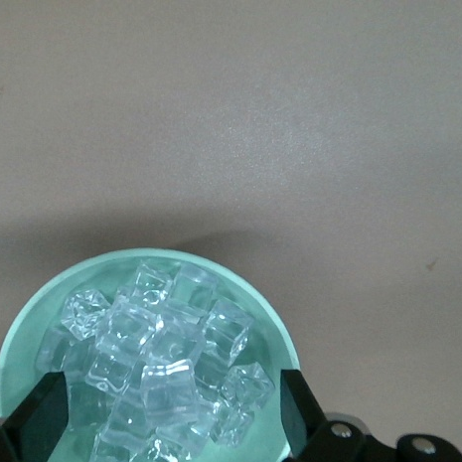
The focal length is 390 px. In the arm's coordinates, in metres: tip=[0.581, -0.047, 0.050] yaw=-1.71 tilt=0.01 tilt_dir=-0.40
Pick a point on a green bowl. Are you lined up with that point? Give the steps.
Green bowl: at (263, 447)
Going straight down, the gripper lands at: (176, 354)
Error right in the picture ≈ 0.041 m
Error up in the picture ≈ -0.042 m
Picture right, in the arm's axes = (cos(yaw), sin(yaw)) = (cos(-1.71), sin(-1.71)) = (-0.139, -0.990)
Picture up, in the arm's axes = (-sin(yaw), cos(yaw)) = (0.990, -0.139)
Move = error right × picture right + error up × picture up = 0.041 × (-0.139, -0.990) + (-0.042) × (0.990, -0.139) = (-0.047, -0.035) m
Target = tip + move = (0.581, -0.047) + (-0.047, -0.035) = (0.534, -0.082) m
Length of the move = √((-0.047)² + (-0.035)²) = 0.059 m
Lined up (within 0.02 m)? 0.059 ≥ 0.02, so no
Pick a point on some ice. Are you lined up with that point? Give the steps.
Ice: at (169, 389)
Going straight down, the gripper lands at: (176, 354)
Error right in the picture ≈ -0.004 m
Error up in the picture ≈ -0.019 m
Picture right, in the arm's axes = (cos(yaw), sin(yaw)) = (cos(-1.71), sin(-1.71)) = (-0.139, -0.990)
Picture up, in the arm's axes = (-sin(yaw), cos(yaw)) = (0.990, -0.139)
Move = error right × picture right + error up × picture up = -0.004 × (-0.139, -0.990) + (-0.019) × (0.990, -0.139) = (-0.018, 0.007) m
Target = tip + move = (0.581, -0.047) + (-0.018, 0.007) = (0.563, -0.040) m
Length of the move = √((-0.018)² + 0.007²) = 0.019 m
Lined up (within 0.02 m)? 0.019 < 0.02, so yes
